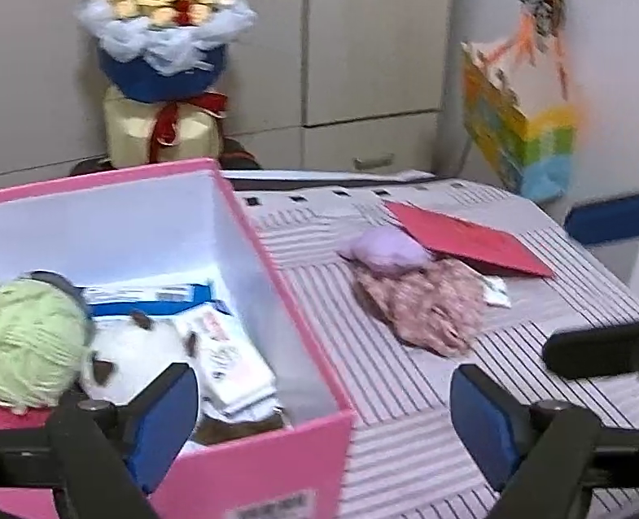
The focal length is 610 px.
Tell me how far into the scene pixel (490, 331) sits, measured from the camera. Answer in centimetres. 50.5 cm
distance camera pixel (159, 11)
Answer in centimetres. 77.7 cm
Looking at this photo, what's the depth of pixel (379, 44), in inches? 48.3 in
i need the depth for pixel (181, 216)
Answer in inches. 19.8 in
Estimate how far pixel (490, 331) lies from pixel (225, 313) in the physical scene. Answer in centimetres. 22.6 cm
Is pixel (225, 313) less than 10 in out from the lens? no
